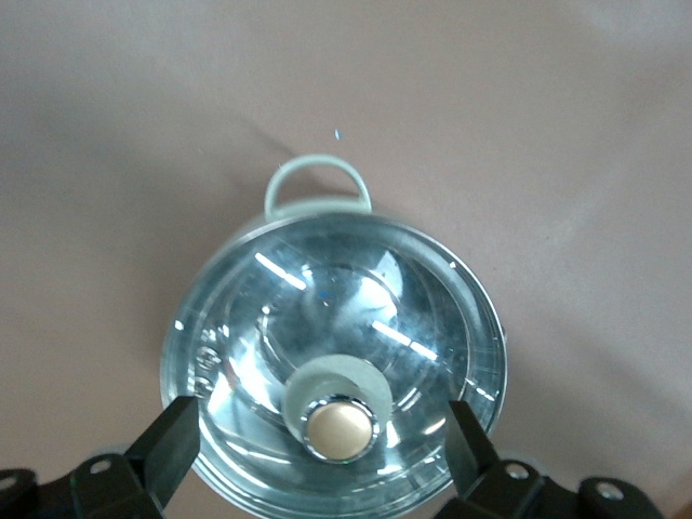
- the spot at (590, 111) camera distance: 40.4 centimeters.
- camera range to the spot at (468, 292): 29.3 centimeters.
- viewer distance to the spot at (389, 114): 39.1 centimeters.
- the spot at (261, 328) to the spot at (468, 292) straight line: 16.5 centimeters.
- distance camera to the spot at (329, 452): 23.8 centimeters.
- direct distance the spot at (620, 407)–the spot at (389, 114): 41.3 centimeters.
